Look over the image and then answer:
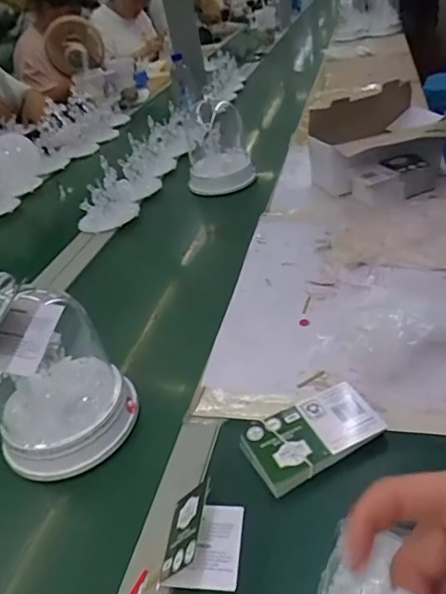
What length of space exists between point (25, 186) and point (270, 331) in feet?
2.901

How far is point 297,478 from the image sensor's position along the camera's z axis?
1.420ft

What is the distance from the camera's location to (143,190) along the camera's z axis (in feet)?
3.566

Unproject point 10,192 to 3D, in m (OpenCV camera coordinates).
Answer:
(-0.529, -0.259, 1.178)

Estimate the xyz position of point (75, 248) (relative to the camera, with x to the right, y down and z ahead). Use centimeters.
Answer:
(-29.8, -9.8, 96.1)

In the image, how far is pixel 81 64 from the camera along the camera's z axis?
66.39 inches

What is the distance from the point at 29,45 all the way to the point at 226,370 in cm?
196.0

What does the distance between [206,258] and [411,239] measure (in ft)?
1.743

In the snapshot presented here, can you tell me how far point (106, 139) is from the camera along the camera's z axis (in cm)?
158.1

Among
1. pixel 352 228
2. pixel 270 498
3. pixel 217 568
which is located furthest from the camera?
pixel 352 228

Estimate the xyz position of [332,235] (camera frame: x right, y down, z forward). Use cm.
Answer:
(18.5, -10.5, 80.3)

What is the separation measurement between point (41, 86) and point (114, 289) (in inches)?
52.62

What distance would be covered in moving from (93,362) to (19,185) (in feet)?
2.719

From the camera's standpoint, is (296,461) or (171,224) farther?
(171,224)

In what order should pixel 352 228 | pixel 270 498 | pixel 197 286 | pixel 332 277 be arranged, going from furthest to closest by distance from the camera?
1. pixel 197 286
2. pixel 352 228
3. pixel 332 277
4. pixel 270 498

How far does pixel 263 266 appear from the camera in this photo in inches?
29.55

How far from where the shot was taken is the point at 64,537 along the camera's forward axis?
54.1 centimetres

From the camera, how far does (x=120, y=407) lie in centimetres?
53.6

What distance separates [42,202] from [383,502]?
3.997 ft

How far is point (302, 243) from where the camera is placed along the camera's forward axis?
0.795 metres

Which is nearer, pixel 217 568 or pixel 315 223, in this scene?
pixel 217 568

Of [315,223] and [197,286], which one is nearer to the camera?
[315,223]

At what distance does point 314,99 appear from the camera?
1409 mm
